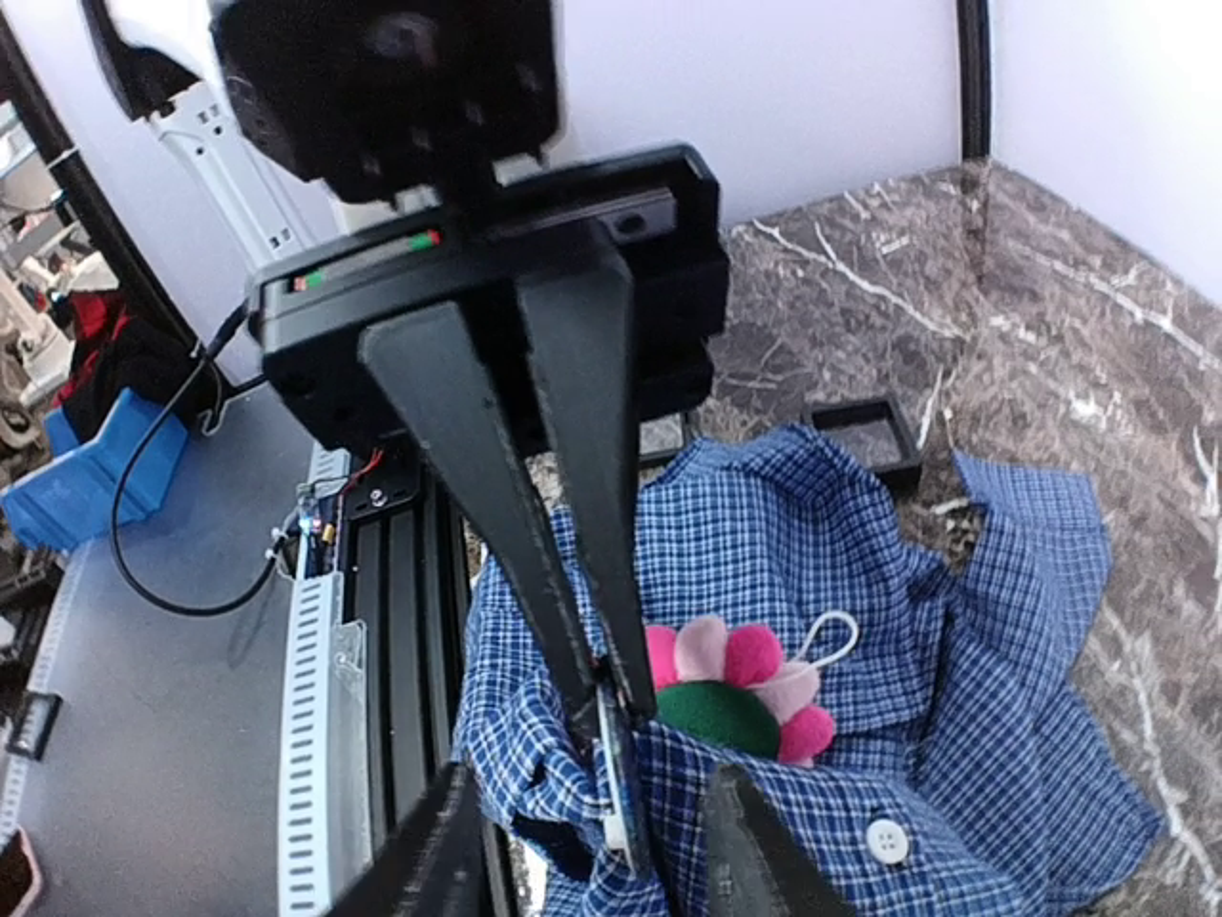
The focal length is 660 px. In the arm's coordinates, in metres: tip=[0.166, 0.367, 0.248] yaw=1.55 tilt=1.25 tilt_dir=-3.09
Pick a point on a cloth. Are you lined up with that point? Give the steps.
Cloth: at (969, 744)
Where the gripper would land if lowered straight down: (603, 800)
Gap right in the picture ≈ 0.133 m
Gap up in the picture ≈ 0.057 m
Picture right, in the arm's axes = (cos(yaw), sin(yaw)) = (cos(1.55), sin(1.55)) = (0.021, 1.000)
Picture up, in the arm's axes = (-sin(yaw), cos(yaw)) = (-1.000, 0.021)
Move = gap right * picture right + gap up * picture up = 0.133 * (0.021, 1.000) + 0.057 * (-1.000, 0.021) = (-0.054, 0.134) m
Goal = tip + move = (0.166, 0.367) + (-0.054, 0.134) = (0.112, 0.501) m
Length of the move = sqrt((-0.054)^2 + 0.134^2) = 0.144 m
Lined up (within 0.02 m)? 0.144 >= 0.02, so no
